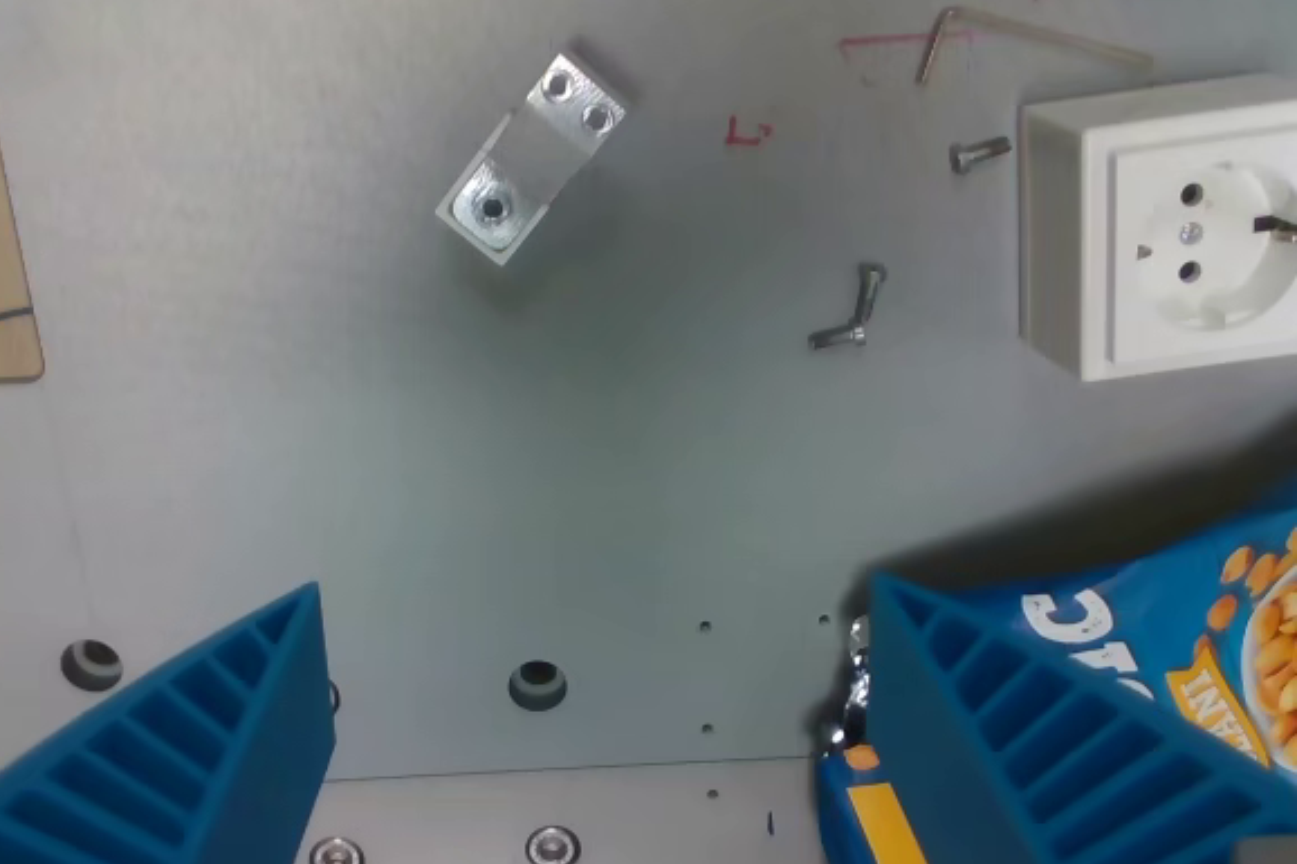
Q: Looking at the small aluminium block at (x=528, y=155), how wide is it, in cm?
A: 2.0 cm
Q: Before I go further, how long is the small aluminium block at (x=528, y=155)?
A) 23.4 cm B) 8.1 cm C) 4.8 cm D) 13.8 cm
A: C
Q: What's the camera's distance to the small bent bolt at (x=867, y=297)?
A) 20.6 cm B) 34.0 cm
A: B
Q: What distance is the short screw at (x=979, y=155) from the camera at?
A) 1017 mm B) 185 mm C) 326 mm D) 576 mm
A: C
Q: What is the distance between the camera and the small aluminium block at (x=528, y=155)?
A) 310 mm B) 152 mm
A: A
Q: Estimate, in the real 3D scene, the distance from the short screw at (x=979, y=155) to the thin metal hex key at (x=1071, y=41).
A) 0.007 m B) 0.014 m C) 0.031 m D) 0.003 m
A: C
